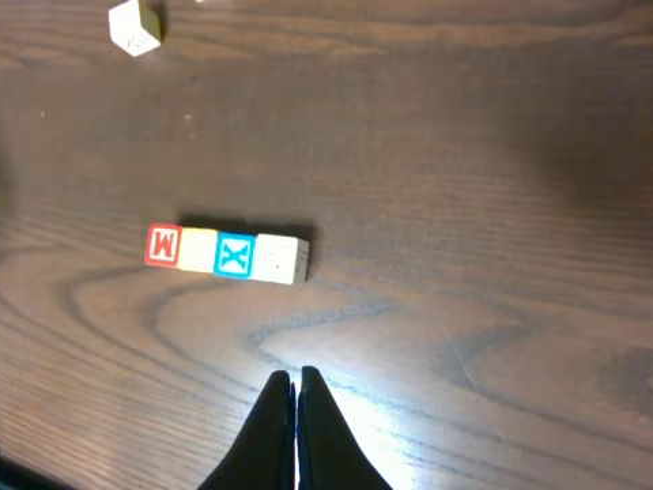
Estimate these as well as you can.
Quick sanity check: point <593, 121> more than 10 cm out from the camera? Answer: yes
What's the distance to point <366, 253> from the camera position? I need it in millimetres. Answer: 313 mm
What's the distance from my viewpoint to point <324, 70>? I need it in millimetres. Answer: 336 mm
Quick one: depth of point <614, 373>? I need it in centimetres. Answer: 26.8 cm
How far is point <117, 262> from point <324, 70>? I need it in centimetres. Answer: 23.6 cm
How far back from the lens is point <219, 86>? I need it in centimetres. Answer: 36.0 cm
